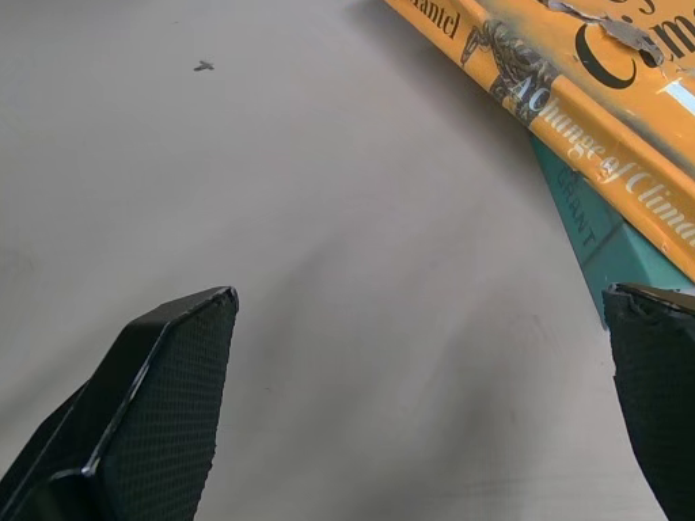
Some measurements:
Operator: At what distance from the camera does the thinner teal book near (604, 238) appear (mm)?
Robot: The depth is 178 mm.
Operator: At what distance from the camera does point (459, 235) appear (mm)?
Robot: The depth is 187 mm.
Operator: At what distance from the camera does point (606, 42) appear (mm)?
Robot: The depth is 180 mm.
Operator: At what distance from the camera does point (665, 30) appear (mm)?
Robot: The depth is 190 mm.
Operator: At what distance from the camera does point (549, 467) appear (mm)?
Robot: The depth is 143 mm.
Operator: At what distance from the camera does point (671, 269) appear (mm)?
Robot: The depth is 165 mm.
